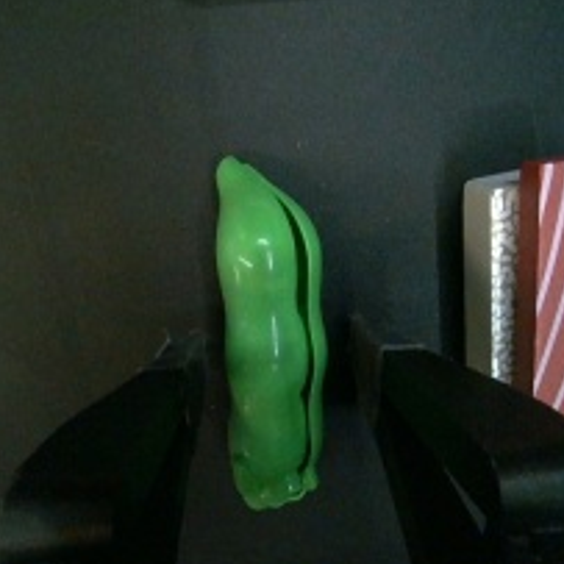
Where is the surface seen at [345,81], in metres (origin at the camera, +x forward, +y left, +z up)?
(0.134, -0.019, 0.045)

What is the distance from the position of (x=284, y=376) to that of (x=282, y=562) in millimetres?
68

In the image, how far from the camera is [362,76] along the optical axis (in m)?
0.13

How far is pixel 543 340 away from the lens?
118mm

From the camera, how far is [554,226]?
0.374ft

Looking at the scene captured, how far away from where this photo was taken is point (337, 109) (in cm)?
13.5

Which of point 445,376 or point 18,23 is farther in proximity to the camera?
point 18,23

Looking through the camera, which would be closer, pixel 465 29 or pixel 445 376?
pixel 445 376

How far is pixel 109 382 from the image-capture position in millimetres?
148

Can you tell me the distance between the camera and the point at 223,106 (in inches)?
5.32

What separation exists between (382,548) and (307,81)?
122mm

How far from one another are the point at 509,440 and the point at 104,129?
127 mm

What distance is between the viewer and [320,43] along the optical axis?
13.3 centimetres

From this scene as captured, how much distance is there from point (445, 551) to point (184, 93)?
0.12 metres

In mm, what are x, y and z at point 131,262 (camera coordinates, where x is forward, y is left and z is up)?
(142, 50, 5)

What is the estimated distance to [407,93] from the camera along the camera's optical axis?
0.13 meters

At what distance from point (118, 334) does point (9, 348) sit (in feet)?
0.13

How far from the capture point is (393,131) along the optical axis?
0.447 ft

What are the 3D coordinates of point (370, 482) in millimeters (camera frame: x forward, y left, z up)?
(153, -31, -52)

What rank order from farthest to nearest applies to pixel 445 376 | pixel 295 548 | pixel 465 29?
pixel 295 548 > pixel 465 29 > pixel 445 376

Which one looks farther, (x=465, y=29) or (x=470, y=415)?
(x=465, y=29)

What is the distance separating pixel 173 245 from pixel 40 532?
0.08 metres

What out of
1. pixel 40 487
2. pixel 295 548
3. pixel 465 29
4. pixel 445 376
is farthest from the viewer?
pixel 295 548
